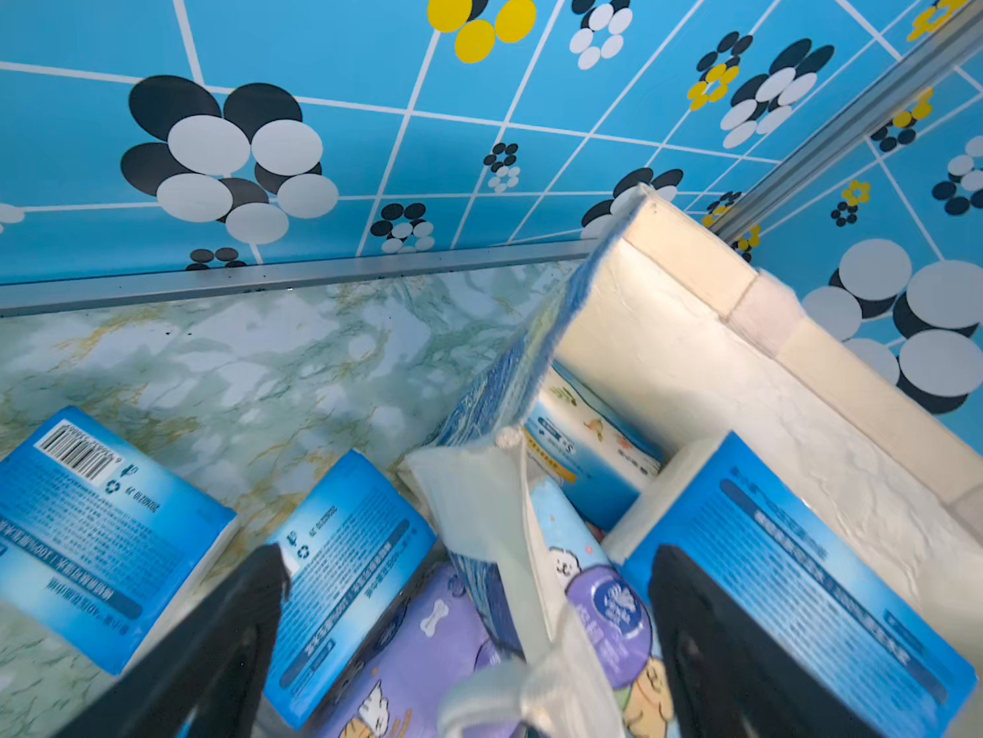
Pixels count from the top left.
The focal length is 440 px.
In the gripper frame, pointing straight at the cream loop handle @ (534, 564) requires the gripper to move down.
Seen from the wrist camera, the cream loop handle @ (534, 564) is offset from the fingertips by 28 mm to the right.
